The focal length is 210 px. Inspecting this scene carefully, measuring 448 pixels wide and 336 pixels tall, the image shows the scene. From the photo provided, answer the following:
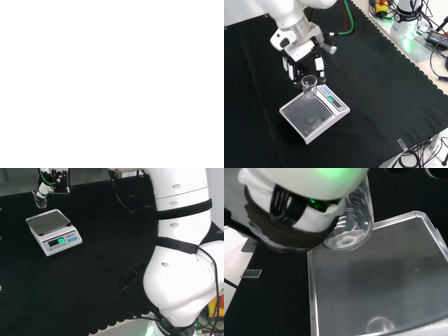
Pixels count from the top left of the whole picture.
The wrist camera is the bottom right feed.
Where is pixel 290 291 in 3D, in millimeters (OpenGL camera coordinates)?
(-81, -69, -374)

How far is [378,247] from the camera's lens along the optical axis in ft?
1.031

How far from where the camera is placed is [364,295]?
27.3 cm

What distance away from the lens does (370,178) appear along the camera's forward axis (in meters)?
0.435

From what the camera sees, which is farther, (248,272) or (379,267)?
(248,272)

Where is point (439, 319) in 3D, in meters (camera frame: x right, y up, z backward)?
(0.115, -0.076, -0.242)

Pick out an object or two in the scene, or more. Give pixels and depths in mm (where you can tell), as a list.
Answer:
- beaker (353, 227)
- pan (378, 283): 279 mm

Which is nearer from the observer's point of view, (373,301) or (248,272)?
(373,301)

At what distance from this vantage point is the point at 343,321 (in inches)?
10.17

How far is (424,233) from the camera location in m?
0.307

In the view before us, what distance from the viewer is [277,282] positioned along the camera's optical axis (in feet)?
1.291

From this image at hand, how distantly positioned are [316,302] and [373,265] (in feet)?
0.305

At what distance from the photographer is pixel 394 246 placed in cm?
30.7

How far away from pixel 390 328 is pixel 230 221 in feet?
1.269

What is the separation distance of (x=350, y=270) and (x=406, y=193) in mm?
184

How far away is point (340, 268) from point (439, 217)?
0.169 m

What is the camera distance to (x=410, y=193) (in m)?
0.377
